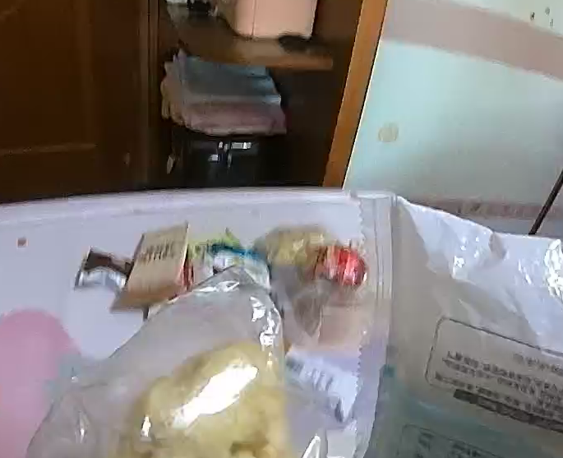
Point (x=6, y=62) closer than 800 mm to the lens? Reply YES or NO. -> NO
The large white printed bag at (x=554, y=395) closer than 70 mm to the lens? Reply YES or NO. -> NO
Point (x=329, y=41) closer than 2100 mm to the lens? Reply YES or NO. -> YES
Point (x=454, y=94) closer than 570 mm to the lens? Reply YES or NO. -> NO
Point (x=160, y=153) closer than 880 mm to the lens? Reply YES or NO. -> NO
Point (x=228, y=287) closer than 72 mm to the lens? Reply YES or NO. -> NO
